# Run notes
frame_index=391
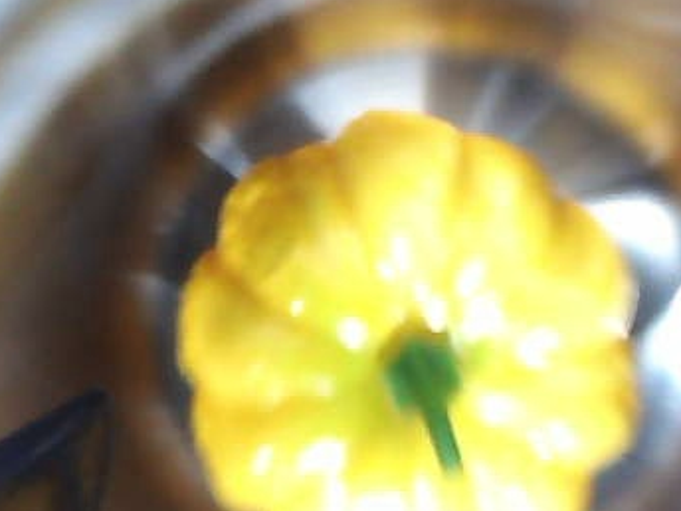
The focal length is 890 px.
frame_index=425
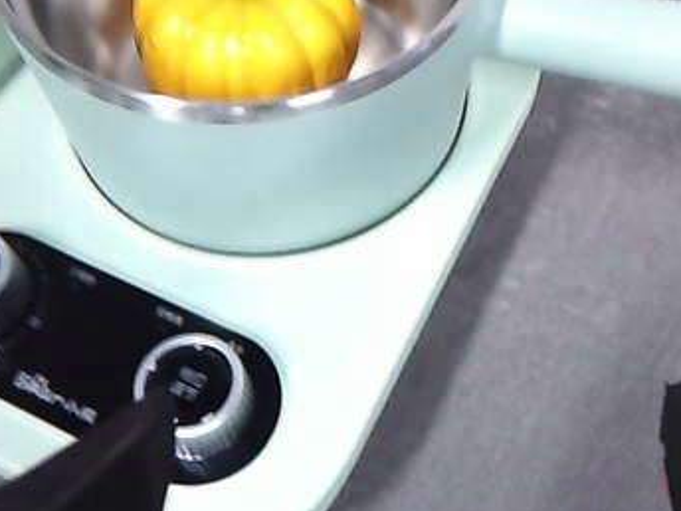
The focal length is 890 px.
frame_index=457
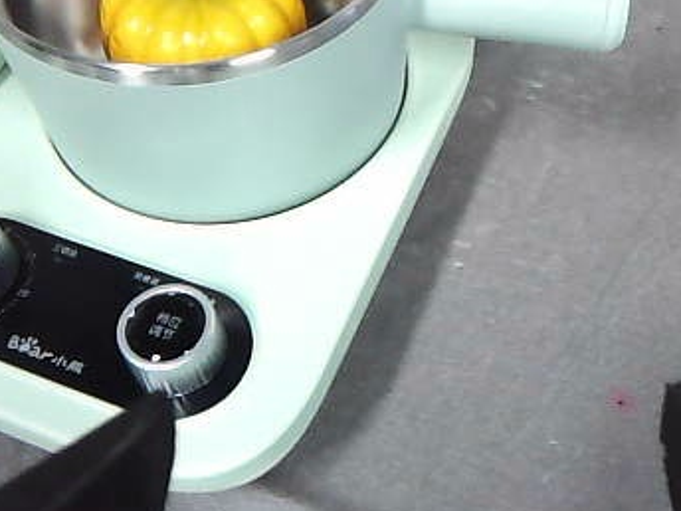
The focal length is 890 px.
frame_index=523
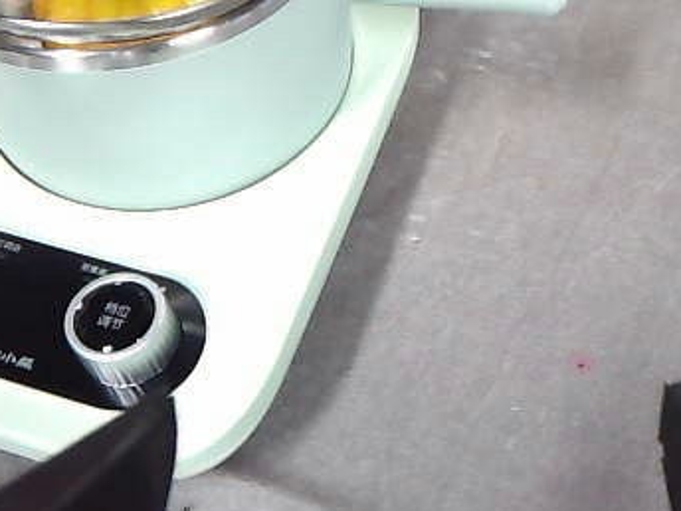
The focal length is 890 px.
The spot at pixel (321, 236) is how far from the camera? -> 0.336 m
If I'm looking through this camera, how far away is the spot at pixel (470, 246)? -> 0.392 m
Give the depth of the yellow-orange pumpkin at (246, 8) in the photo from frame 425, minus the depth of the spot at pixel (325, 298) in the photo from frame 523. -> -0.083 m
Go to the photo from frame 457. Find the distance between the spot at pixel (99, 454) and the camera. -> 0.105 m
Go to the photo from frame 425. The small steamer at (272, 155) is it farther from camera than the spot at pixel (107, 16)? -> no
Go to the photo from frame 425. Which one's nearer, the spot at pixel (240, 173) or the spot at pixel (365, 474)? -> the spot at pixel (240, 173)
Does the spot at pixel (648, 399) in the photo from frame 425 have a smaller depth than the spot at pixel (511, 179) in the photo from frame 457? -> yes
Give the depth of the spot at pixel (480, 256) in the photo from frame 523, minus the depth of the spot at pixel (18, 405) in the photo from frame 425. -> 0.096 m
